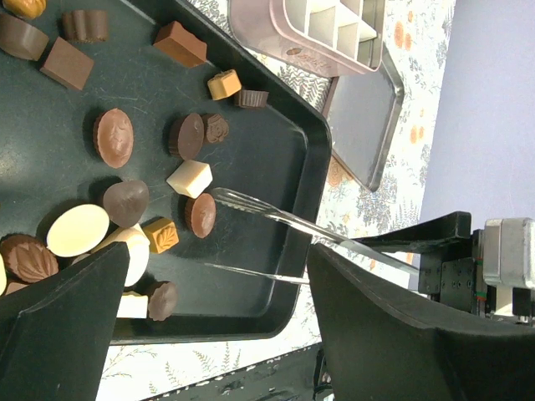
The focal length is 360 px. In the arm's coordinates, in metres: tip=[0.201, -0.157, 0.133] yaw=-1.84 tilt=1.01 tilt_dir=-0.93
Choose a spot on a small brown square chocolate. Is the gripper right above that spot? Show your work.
Small brown square chocolate: at (67, 67)
Where the gripper would land: (98, 216)
Gap right in the picture ≈ -0.015 m
Gap up in the picture ≈ 0.089 m
Picture right, in the arm's axes = (cos(yaw), sin(yaw)) = (cos(-1.84), sin(-1.84)) = (-0.266, -0.964)
Picture up, in the arm's axes = (-sin(yaw), cos(yaw)) = (0.964, -0.266)
Move = gap right × picture right + gap up × picture up = -0.015 × (-0.266, -0.964) + 0.089 × (0.964, -0.266) = (0.090, -0.009) m
Goal = tip + move = (0.201, -0.157) + (0.090, -0.009) = (0.291, -0.166) m
Length of the move = √(0.090² + (-0.009)²) = 0.090 m
Lined up (within 0.02 m)? 0.090 ≥ 0.02, so no
